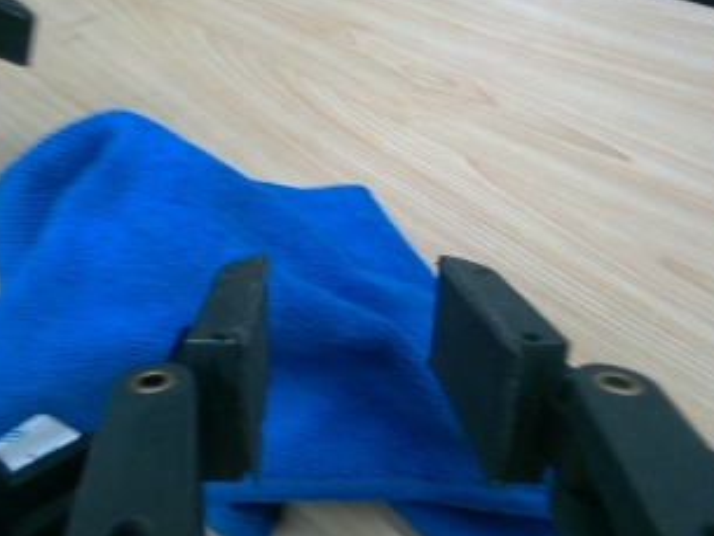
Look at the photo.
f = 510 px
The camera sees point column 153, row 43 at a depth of 0.318m.
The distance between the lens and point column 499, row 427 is 0.077m.
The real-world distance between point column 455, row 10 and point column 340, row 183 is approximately 0.192m.
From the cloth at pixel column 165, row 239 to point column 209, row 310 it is 0.085m.
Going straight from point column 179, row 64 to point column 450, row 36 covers 0.172m.
